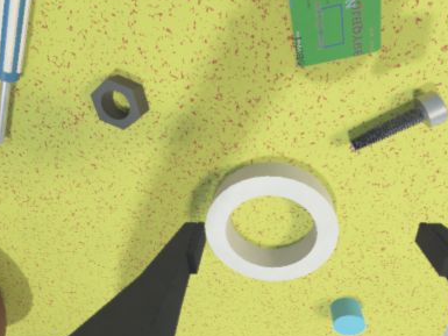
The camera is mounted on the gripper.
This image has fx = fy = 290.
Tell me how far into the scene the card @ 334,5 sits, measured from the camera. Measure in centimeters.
17.5 centimeters
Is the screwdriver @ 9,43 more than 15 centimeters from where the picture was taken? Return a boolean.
true
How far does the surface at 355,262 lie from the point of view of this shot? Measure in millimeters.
263 millimeters
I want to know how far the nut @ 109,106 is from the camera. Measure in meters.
0.227 meters
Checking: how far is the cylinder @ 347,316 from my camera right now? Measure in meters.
0.269 meters
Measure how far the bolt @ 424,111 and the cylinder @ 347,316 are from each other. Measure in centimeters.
20.5 centimeters
